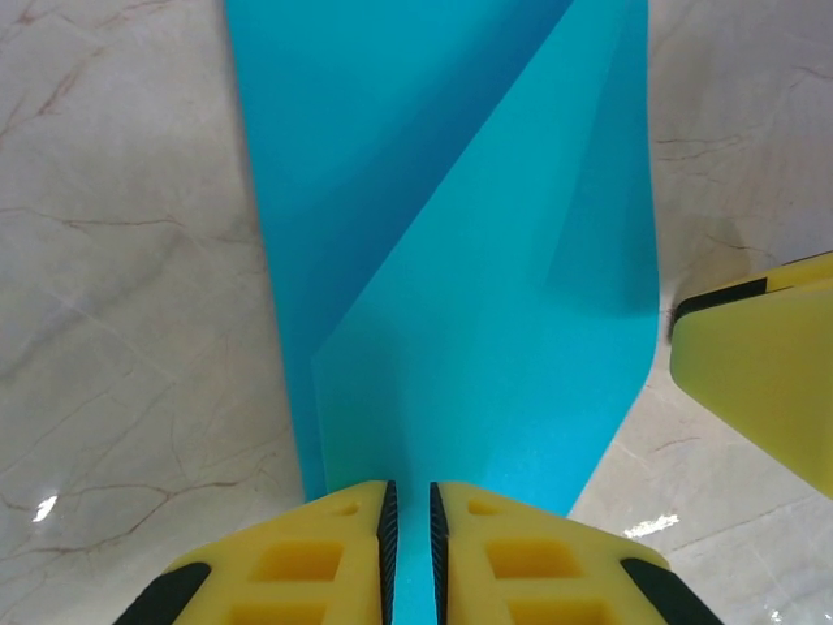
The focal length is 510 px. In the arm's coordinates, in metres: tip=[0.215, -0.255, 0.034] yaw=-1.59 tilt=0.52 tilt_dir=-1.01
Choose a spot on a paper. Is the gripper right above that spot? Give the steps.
Paper: pixel (456, 261)
Where the gripper would land: (378, 468)
Gap right in the image ≈ 0.017 m
Gap up in the image ≈ 0.043 m
Image right, in the arm's axes = (cos(yaw), sin(yaw)) = (cos(-1.59), sin(-1.59)) = (-0.019, -1.000)
Image up, in the arm's axes = (-sin(yaw), cos(yaw)) = (1.000, -0.019)
Move = gap right × image right + gap up × image up = 0.017 × (-0.019, -1.000) + 0.043 × (1.000, -0.019) = (0.043, -0.018) m
New position = tip + move = (0.215, -0.255) + (0.043, -0.018) = (0.258, -0.273) m
Length of the move = √(0.043² + (-0.018)²) = 0.047 m
Lined up (within 0.02 m)? 0.047 ≥ 0.02, so no
